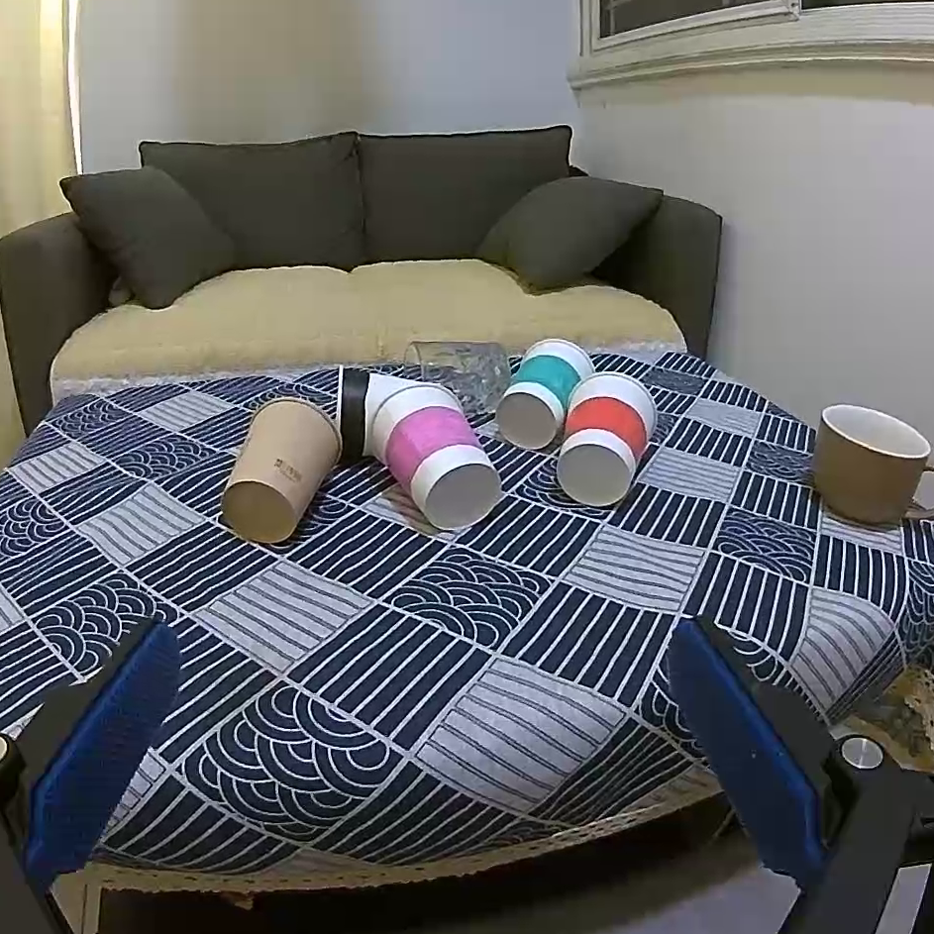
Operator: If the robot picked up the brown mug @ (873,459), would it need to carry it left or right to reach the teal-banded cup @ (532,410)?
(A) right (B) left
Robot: (B) left
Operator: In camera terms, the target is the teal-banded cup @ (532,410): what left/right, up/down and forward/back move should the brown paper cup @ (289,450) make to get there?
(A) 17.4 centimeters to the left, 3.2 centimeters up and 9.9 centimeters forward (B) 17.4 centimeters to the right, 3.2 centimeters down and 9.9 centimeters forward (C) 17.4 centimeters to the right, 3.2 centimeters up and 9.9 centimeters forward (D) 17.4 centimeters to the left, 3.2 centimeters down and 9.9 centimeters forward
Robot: (C) 17.4 centimeters to the right, 3.2 centimeters up and 9.9 centimeters forward
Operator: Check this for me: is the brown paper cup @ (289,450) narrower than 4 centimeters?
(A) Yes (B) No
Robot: (B) No
